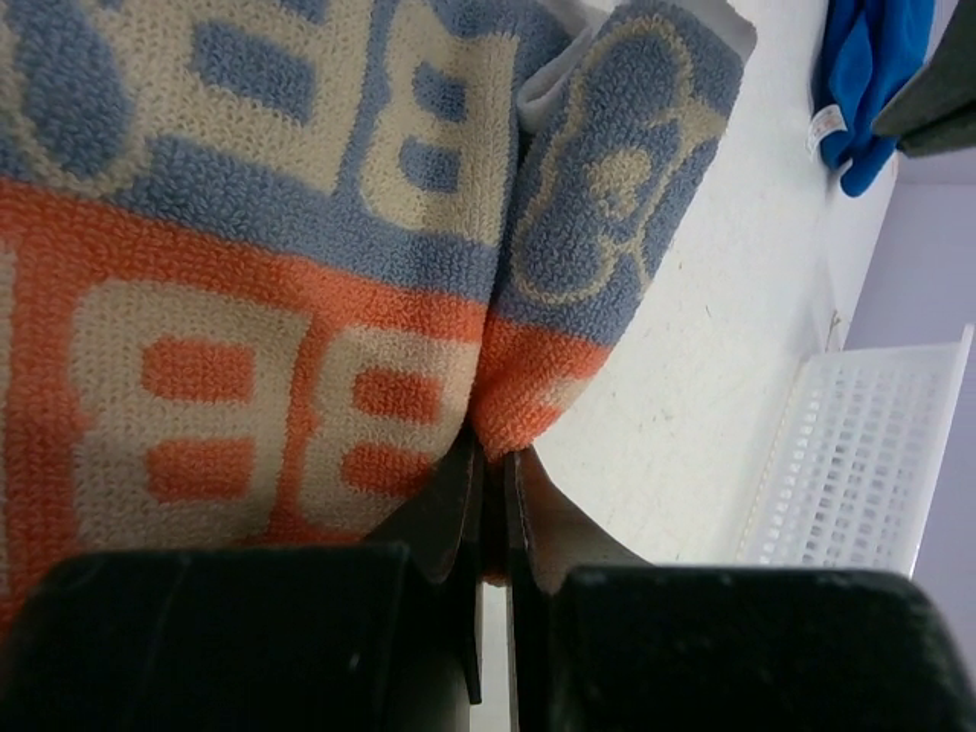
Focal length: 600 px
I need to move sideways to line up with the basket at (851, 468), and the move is 247 millimetres to the right.
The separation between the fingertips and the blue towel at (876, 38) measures 362 millimetres.
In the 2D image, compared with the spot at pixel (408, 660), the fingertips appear higher.
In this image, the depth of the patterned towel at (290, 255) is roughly 104 millimetres.
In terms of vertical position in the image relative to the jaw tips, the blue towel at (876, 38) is further up.
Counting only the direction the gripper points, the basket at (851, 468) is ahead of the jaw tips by 135 millimetres.
